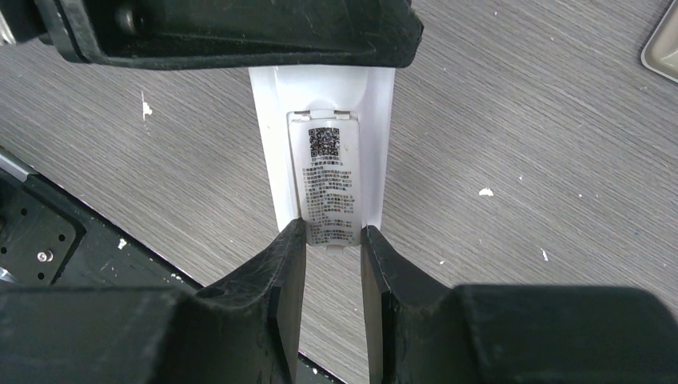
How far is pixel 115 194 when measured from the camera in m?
0.293

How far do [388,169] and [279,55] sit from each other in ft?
0.609

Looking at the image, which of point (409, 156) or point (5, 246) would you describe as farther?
point (5, 246)

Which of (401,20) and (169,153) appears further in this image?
(169,153)

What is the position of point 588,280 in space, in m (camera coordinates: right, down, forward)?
(0.186, 0.066, 0.258)

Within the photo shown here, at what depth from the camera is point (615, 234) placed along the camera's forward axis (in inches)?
9.99

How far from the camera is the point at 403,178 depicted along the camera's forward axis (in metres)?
0.267

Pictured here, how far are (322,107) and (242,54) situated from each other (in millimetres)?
37

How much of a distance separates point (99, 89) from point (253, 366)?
31.6 cm

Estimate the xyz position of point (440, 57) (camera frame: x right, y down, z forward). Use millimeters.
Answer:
(75, -102, 257)

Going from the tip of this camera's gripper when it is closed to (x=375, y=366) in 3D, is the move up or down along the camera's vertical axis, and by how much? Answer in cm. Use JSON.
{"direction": "down", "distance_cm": 2.7}

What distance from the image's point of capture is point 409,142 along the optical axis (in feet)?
0.867

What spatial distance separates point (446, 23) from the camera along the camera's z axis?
0.255 m

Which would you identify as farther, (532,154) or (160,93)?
(160,93)

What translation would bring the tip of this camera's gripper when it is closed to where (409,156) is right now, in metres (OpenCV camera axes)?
(0.056, -0.045, 0.116)

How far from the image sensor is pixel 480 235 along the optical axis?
0.865 feet

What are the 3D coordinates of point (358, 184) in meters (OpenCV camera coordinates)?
(0.007, -0.003, 0.135)

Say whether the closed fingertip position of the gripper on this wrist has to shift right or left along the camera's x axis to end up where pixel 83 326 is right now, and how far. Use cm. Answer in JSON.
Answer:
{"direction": "left", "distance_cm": 2.1}

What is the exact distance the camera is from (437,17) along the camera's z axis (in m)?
0.255

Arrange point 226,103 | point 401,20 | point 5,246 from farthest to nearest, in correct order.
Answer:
point 5,246 > point 226,103 > point 401,20

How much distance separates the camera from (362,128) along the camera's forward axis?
0.125 m

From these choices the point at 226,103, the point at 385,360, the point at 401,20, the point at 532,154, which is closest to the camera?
the point at 385,360

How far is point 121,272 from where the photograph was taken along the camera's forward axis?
0.296m

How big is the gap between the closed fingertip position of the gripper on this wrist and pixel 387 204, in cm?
12.7

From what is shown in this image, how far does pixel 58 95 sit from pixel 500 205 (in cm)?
37.4

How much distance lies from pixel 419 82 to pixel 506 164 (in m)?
0.090

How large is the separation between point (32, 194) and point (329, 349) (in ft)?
0.937
